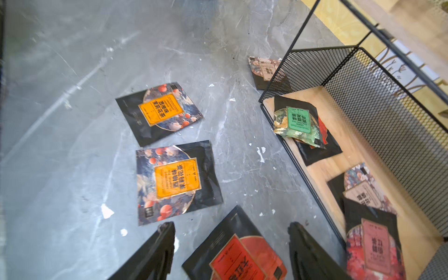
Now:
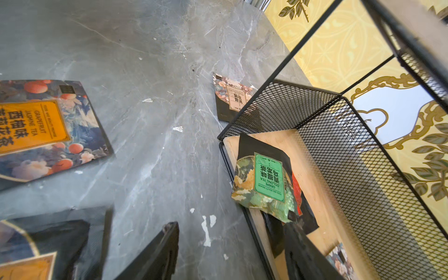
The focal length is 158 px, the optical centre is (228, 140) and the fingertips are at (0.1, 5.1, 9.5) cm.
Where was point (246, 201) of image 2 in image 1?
[283, 134]
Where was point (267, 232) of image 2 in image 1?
[300, 153]
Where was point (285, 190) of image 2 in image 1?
[311, 127]
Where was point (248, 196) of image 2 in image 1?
[285, 131]
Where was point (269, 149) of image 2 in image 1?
[298, 102]
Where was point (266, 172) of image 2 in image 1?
[296, 117]
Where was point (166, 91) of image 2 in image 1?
[220, 77]
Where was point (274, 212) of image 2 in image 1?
[303, 139]
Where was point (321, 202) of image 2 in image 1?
[347, 138]
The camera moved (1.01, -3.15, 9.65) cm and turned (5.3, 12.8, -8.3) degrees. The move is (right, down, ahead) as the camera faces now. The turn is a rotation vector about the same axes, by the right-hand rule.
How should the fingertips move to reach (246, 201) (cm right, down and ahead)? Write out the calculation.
Match in image 1: (283, 134)
Lens distortion: small, but non-square pixels can throw off triangulation
Depth: about 14.7 cm
Right of the camera: about 1.7 cm
Down from the camera: about 5.3 cm
Offset = (right, down, depth) - fingertips = (1.7, 5.3, 14.7) - (0.1, 5.1, 9.5) = (1.6, 0.2, 5.2) cm
Would closing now pinch that exact spot? no
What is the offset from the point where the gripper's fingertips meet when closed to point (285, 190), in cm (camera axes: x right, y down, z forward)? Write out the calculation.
Match in image 1: (311, 127)
Lens distortion: small, but non-square pixels can throw off triangulation
Depth: about 17.0 cm
Right of the camera: about 6.1 cm
Down from the camera: about 5.0 cm
Offset = (right, down, depth) - fingertips = (6.1, 5.0, 17.0) - (0.1, 5.1, 9.5) = (6.0, -0.1, 7.5) cm
Would closing now pinch that exact spot? no
